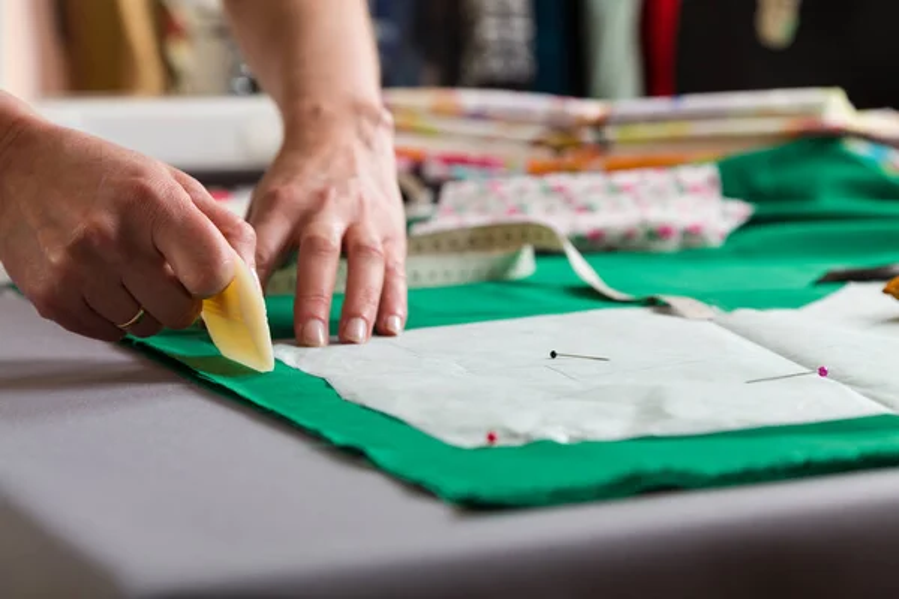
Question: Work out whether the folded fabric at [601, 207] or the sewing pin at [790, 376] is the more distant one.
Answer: The folded fabric.

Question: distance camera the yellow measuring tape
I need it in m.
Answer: Approximately 1.37 m.

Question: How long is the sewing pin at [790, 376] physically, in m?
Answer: Approximately 0.04 m.

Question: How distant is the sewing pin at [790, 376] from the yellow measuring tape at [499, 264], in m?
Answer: Approximately 0.37 m.

